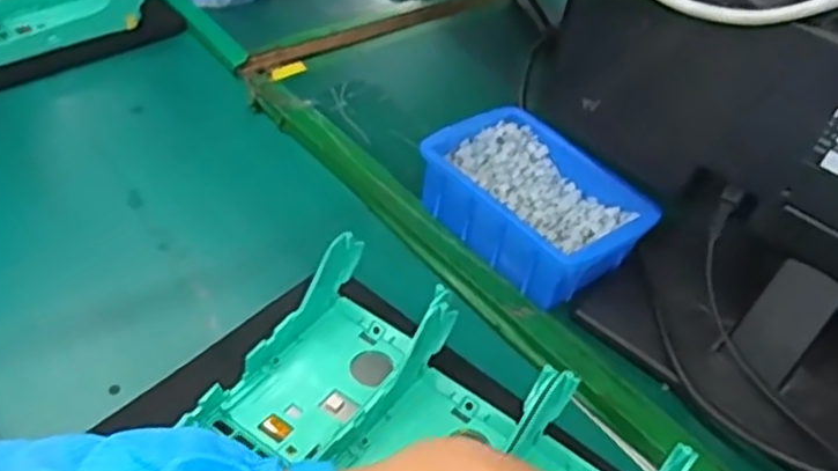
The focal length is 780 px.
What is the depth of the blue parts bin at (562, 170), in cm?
55.2
